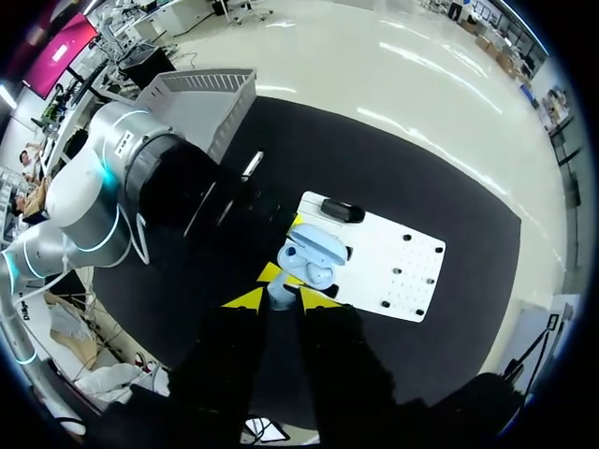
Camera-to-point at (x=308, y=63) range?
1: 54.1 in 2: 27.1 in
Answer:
1: 54.1 in
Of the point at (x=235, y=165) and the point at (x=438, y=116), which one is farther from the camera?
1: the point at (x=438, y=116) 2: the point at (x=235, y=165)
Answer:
1: the point at (x=438, y=116)
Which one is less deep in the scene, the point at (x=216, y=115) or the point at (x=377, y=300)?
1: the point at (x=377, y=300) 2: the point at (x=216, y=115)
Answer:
1: the point at (x=377, y=300)
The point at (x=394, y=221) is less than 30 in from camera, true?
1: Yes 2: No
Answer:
1: Yes
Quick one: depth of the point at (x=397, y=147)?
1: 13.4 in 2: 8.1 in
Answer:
1: 13.4 in
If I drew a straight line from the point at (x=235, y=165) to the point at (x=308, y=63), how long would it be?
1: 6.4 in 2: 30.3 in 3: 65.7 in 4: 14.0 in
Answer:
3: 65.7 in
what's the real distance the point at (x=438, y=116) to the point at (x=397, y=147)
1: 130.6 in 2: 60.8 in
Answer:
2: 60.8 in
